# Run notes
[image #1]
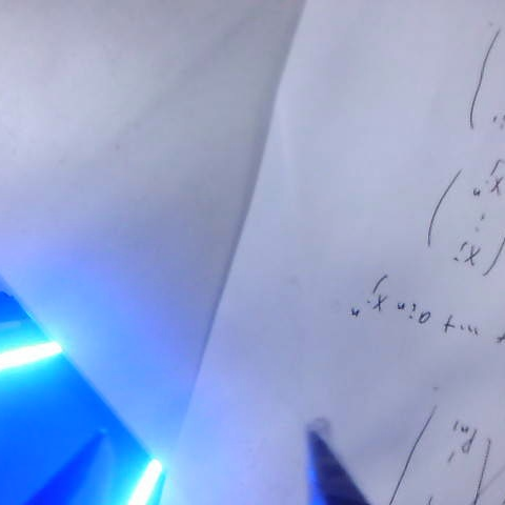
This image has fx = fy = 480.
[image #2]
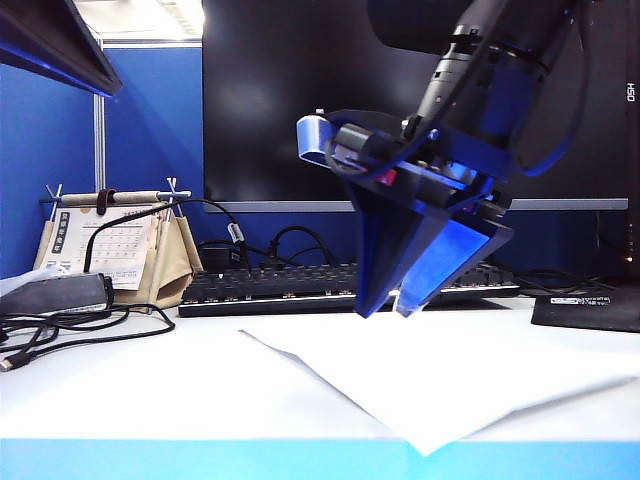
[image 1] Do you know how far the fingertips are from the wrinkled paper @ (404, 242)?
8.3 cm
